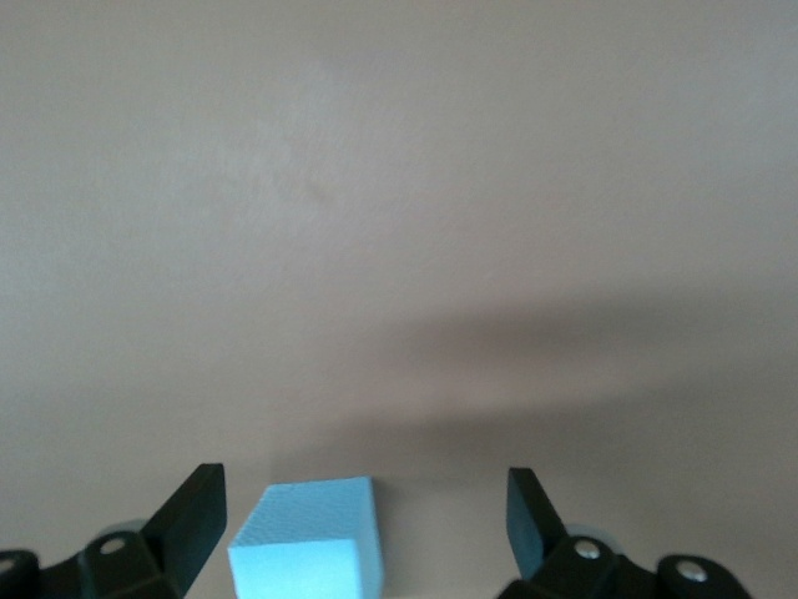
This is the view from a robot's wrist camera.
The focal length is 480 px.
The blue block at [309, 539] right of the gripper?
no
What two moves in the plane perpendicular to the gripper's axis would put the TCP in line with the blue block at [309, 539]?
2.8 centimetres to the left and 4.4 centimetres down
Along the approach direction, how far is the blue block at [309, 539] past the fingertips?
about 3.2 centimetres
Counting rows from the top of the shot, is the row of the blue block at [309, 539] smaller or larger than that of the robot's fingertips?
larger
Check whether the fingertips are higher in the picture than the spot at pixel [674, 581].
yes
